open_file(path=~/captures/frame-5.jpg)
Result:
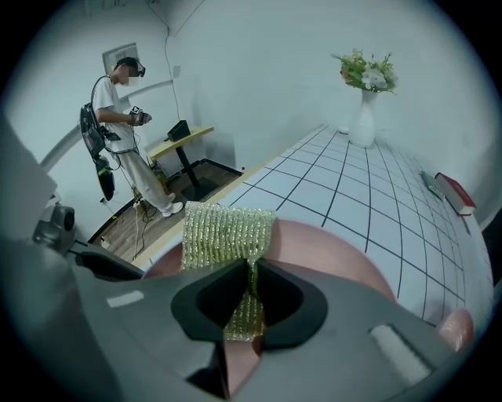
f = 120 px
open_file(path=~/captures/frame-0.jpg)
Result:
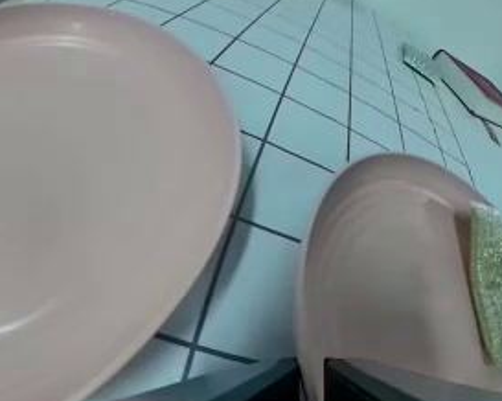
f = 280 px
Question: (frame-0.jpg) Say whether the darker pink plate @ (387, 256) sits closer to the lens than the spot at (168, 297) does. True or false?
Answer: false

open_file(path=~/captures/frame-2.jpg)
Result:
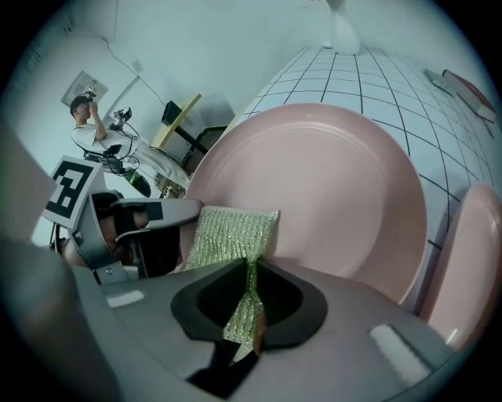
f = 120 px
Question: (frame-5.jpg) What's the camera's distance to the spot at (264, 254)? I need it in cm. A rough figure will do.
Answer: 11 centimeters

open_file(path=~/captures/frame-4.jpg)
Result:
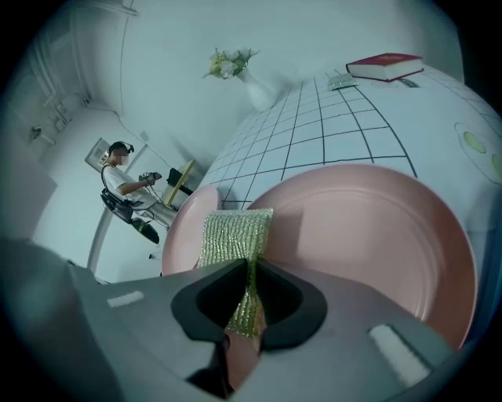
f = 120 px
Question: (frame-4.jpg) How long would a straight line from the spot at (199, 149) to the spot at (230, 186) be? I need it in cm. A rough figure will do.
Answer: 144 centimeters

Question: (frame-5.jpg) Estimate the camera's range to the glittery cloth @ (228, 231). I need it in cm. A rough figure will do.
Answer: 12 centimeters

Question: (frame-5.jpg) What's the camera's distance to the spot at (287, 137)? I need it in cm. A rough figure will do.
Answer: 82 centimeters

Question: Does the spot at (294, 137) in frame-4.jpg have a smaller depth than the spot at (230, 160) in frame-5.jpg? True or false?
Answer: true

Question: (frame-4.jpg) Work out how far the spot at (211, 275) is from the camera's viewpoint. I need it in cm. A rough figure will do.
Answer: 7 centimeters

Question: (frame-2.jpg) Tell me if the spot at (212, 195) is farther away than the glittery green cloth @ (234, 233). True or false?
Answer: true

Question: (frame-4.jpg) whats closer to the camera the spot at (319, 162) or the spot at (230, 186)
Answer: the spot at (319, 162)

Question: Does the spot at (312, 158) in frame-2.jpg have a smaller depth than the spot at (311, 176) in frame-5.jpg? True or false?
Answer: true

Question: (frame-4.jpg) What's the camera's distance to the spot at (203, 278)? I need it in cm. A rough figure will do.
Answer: 7 centimeters

